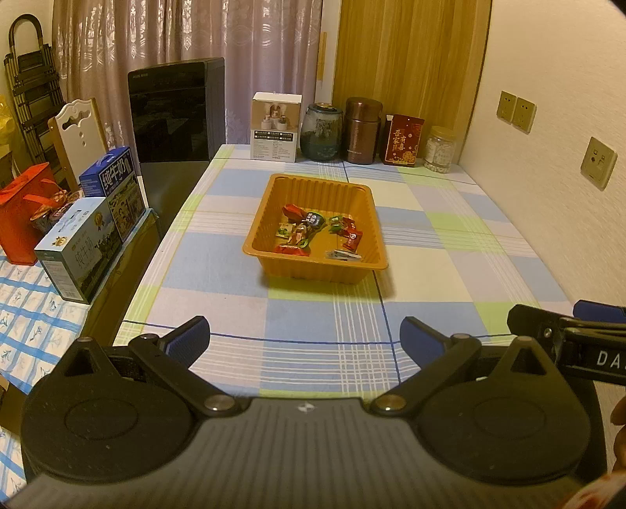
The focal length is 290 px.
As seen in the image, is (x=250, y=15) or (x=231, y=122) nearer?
(x=250, y=15)

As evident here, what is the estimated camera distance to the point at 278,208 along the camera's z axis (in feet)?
1.958

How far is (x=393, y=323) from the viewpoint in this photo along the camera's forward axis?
406 mm

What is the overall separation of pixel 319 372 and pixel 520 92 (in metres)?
0.869

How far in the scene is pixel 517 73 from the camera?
560 millimetres

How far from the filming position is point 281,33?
4.232ft

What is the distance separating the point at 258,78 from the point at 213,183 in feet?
3.778

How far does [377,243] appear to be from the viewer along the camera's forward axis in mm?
456

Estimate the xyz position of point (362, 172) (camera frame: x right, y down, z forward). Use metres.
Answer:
(0.165, -0.215, 0.809)

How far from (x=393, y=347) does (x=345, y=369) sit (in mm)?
77

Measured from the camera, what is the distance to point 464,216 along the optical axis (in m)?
0.667

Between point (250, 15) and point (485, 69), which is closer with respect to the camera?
point (485, 69)

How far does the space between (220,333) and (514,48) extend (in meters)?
1.028

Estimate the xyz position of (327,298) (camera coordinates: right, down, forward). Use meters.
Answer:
(0.035, 0.077, 0.439)

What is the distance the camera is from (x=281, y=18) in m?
1.232

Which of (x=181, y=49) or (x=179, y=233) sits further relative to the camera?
(x=181, y=49)

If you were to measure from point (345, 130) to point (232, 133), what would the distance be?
1.105 m

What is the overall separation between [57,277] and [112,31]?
1.590 meters

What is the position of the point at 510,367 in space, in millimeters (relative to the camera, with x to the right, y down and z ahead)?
(59, 35, 63)

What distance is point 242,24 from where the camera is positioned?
4.164 feet

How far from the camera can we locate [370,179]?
0.777m

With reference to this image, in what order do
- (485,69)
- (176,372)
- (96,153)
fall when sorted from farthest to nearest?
1. (96,153)
2. (485,69)
3. (176,372)

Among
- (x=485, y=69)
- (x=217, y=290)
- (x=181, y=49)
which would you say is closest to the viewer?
(x=217, y=290)
